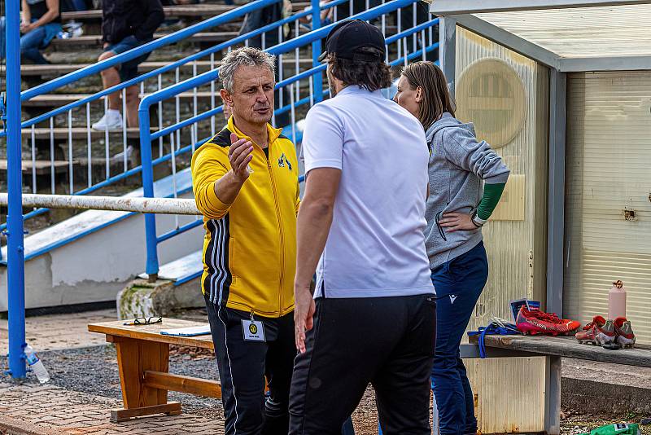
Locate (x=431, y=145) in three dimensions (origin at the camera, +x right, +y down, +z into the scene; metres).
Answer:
(0.47, -0.32, 9.84)

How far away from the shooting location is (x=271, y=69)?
8.88 meters

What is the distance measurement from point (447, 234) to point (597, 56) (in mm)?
1905

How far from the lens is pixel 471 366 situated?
441 inches

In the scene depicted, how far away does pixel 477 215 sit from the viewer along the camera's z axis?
983 cm

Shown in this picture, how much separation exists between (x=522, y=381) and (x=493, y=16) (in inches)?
79.4

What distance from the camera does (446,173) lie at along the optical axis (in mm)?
9914

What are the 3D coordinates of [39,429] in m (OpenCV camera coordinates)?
(-1.48, 1.10, 11.43)

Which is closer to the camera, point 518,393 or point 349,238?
point 349,238

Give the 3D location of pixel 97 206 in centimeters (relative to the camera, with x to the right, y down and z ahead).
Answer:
(-147, -7, 1425)

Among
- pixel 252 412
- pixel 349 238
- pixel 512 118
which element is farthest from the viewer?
pixel 512 118

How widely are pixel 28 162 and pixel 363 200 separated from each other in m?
15.6

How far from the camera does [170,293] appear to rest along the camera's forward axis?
17.3 metres

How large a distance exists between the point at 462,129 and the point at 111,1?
14.1 m

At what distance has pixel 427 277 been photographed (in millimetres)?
7172

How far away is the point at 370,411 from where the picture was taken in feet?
40.2

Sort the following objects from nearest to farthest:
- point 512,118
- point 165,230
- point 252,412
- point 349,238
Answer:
1. point 349,238
2. point 252,412
3. point 512,118
4. point 165,230

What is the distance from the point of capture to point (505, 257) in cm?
1129

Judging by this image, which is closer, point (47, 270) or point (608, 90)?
point (608, 90)

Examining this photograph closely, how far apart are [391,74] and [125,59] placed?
12.8 m

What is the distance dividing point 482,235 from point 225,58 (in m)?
2.71

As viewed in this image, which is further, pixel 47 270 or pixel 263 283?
pixel 47 270

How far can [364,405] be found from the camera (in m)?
12.6
